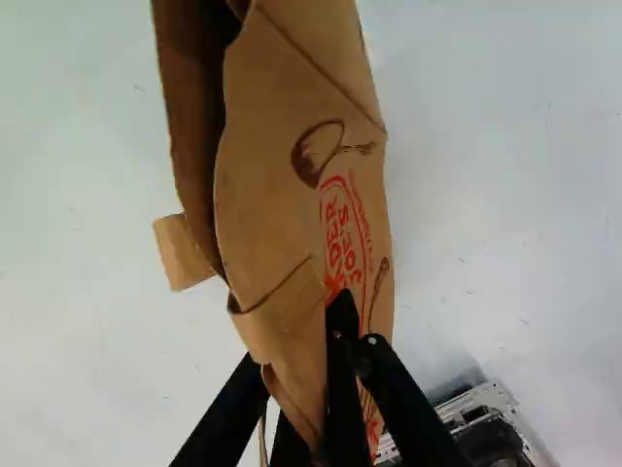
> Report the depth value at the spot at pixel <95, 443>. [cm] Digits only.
65.1
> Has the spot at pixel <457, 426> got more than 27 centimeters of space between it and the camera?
Yes.
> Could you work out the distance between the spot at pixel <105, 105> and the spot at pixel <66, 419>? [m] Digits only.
0.850
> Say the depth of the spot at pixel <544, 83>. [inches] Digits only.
12.7
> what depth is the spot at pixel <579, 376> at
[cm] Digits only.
48.7
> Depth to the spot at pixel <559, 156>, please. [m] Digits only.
0.352
